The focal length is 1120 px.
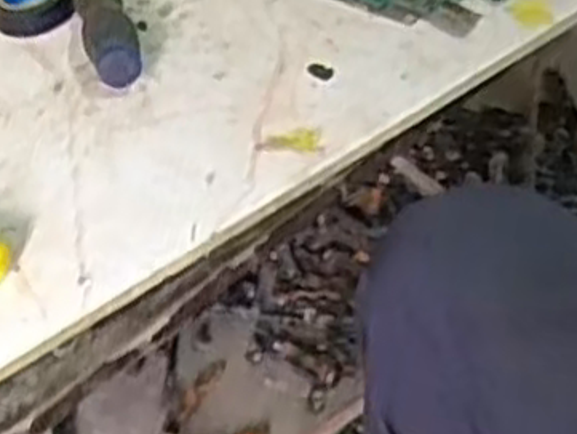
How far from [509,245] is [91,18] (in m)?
0.29

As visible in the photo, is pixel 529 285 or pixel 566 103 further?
pixel 566 103

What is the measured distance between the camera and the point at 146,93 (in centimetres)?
62.7

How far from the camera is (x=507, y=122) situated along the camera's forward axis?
112.2 cm

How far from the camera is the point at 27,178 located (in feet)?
1.90

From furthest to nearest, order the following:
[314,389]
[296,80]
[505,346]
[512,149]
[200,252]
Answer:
[512,149] → [314,389] → [296,80] → [200,252] → [505,346]

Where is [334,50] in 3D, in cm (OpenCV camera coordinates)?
(2.6, -9.4, 63.1)

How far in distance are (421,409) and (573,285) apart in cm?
8.3

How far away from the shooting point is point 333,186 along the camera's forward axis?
570 millimetres

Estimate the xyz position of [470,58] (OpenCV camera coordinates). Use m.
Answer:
(0.098, -0.085, 0.604)

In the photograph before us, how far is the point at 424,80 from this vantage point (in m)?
0.60

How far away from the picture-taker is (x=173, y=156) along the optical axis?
0.58 m

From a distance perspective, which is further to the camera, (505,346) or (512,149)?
(512,149)

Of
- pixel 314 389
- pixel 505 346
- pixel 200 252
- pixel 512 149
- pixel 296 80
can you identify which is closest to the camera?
pixel 505 346

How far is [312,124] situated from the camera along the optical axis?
1.942ft

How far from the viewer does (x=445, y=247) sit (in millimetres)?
485

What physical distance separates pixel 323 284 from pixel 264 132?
1.592ft

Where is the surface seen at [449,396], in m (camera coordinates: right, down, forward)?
(0.067, 0.074, 0.470)

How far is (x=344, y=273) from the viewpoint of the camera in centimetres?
106.4

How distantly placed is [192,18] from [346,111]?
133 millimetres

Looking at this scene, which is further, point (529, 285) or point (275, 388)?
point (275, 388)

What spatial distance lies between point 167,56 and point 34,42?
0.08 meters

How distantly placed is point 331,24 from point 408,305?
223mm
